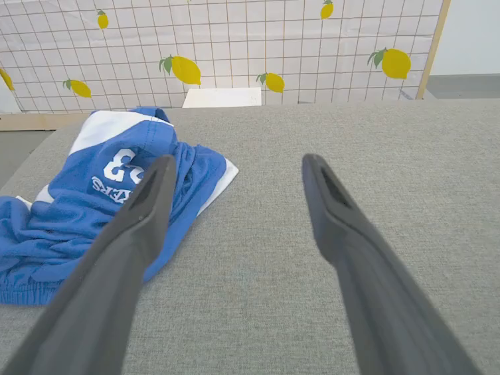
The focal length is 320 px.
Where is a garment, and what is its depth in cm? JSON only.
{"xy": [24, 249], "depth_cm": 21.1}
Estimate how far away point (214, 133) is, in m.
0.39
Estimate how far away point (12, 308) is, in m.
0.23
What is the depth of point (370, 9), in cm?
80.0
